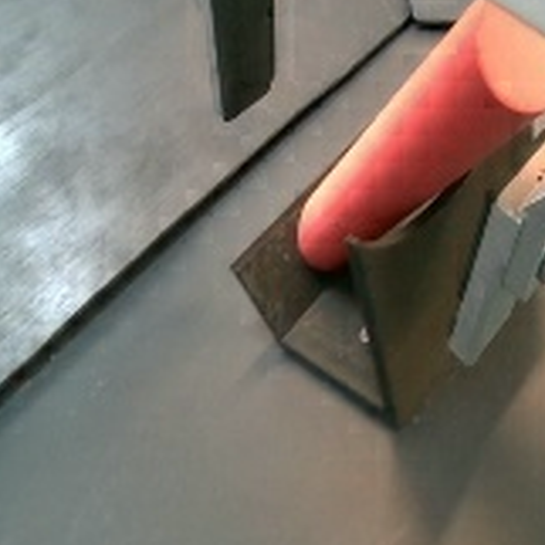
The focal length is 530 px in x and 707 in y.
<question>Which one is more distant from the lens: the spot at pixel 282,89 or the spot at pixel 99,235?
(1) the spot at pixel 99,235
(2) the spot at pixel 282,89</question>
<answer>2</answer>
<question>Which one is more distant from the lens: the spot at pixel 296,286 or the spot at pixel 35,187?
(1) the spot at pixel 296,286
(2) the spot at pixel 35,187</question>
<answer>2</answer>
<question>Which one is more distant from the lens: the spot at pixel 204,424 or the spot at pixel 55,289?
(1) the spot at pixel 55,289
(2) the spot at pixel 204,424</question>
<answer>1</answer>
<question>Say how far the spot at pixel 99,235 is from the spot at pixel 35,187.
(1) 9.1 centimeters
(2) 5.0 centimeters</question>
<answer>2</answer>
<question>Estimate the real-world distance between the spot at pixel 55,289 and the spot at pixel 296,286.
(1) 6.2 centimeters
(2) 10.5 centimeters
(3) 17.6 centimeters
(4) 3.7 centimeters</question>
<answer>3</answer>
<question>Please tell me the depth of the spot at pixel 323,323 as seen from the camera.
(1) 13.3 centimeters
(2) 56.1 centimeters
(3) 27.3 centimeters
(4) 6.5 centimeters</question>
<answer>3</answer>
